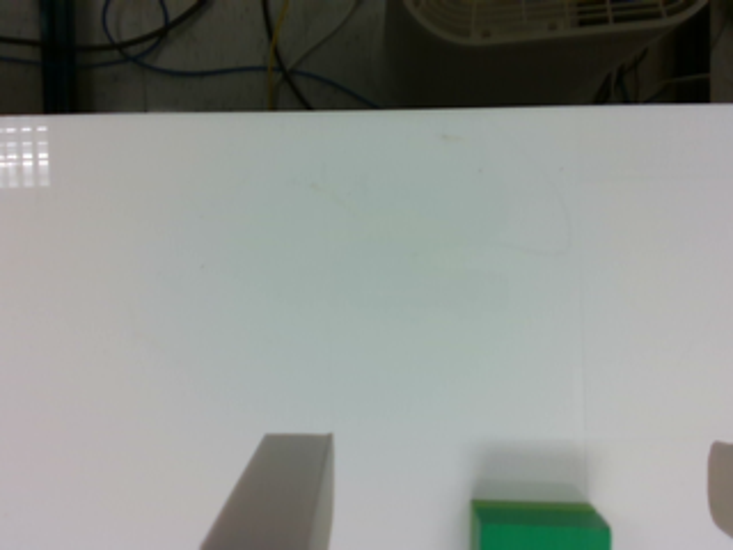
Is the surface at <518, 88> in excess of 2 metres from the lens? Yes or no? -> no
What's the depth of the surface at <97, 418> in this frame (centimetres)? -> approximately 34.5 centimetres
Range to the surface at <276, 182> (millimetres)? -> approximately 339 millimetres
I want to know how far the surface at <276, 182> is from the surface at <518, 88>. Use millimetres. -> approximately 779 millimetres
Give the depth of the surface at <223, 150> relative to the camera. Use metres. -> approximately 0.339 metres
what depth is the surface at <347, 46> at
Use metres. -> approximately 1.273 metres
